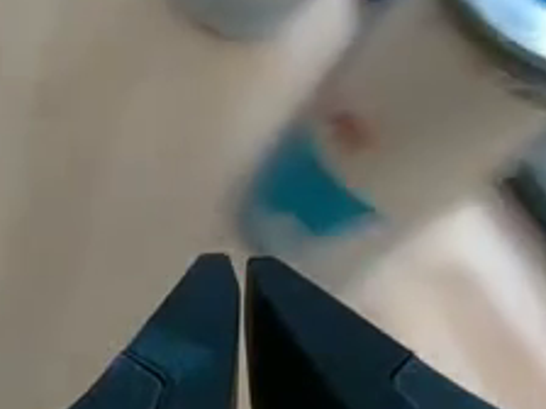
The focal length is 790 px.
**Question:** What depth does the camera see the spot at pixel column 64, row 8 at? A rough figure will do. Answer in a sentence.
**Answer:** Its depth is about 28 centimeters.

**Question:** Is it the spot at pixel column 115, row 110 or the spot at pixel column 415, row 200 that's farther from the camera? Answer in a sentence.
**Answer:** The spot at pixel column 115, row 110 is farther.

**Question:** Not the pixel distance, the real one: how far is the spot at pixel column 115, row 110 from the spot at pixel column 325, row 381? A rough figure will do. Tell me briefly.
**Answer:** approx 21 centimeters

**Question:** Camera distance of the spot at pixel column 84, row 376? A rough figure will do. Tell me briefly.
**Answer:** Around 23 centimeters.

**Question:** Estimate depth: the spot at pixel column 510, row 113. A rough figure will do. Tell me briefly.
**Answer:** Around 17 centimeters.

